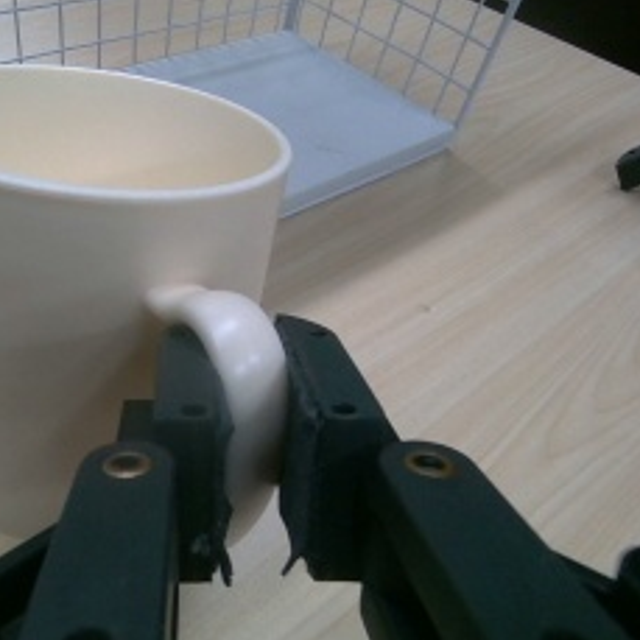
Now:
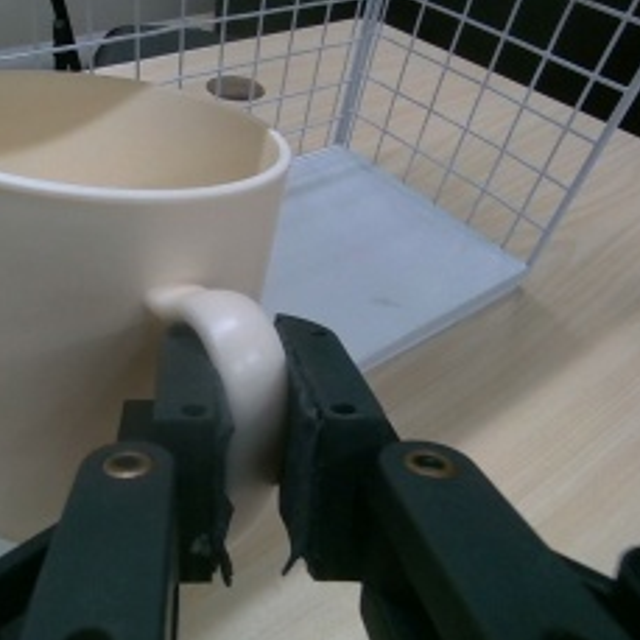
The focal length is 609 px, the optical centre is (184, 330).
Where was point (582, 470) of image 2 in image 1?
[495, 281]
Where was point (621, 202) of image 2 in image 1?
[541, 88]
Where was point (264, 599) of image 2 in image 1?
hidden
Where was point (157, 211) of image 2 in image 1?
moved
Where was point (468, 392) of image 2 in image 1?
[400, 225]
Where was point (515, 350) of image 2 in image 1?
[442, 195]
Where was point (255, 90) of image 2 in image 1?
out of view
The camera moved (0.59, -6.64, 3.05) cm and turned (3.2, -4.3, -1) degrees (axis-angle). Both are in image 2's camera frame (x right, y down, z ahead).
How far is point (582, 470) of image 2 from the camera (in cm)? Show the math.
Same point in image 1: (495, 281)
Lens distortion: small
With the camera's turn undone = (495, 281) rotated by (-3.2, 4.3, 1) degrees = (555, 320)
Disparity in y = 320 − 470 = -150 px
Pixels from centre = 320 − 330 = -10 px
Depth = (focal length × move down − pixels from centre × move ahead) ÷ disparity = (609 × (-6.64) − (-10) × 3.05) ÷ (-150) = (-4043.76 − (-30.5)) ÷ (-150) = -4013.26 ÷ (-150) = 26.8 cm
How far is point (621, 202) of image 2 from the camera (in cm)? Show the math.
Same point in image 1: (541, 88)
Lens distortion: small
With the camera's turn undone = (541, 88) rotated by (-3.2, 4.3, 1) degrees = (601, 123)
Disparity in y = 123 − 202 = -79 px
Pixels from centre = 123 − 330 = -207 px
Depth = (focal length × move down − pixels from centre × move ahead) ÷ disparity = (609 × (-6.64) − (-207) × 3.05) ÷ (-79) = (-4043.76 − (-631.35)) ÷ (-79) = -3412.41 ÷ (-79) = 43.2 cm
